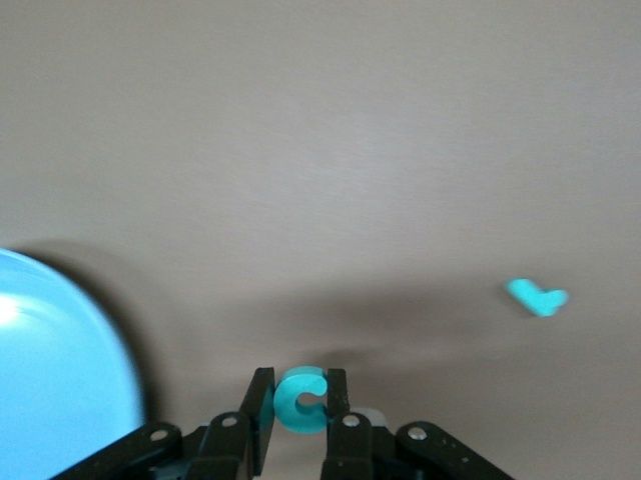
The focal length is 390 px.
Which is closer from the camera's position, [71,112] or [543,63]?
[543,63]

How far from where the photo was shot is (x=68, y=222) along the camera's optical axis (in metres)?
0.232

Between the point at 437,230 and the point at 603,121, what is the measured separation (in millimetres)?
105

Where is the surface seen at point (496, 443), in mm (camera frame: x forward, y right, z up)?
(210, 94, -109)

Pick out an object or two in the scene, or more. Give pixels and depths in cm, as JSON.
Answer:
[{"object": "blue plate", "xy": [50, 380], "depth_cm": 22.6}]

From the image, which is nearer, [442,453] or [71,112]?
[442,453]

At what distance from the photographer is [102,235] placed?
0.754ft

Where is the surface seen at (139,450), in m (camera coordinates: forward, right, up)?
(0.102, -0.049, -0.055)

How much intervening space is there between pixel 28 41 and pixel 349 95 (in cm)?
19.7

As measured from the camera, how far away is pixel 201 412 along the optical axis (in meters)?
0.225

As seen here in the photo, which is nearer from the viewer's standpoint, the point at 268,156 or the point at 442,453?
the point at 442,453

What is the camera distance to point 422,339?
0.214 metres

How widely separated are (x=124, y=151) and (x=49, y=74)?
0.068m

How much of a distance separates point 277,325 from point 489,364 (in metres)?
0.118

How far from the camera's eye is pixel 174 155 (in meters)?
0.226

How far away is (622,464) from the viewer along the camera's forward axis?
204 mm

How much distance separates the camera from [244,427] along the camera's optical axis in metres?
0.115

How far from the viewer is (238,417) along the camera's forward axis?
120 millimetres
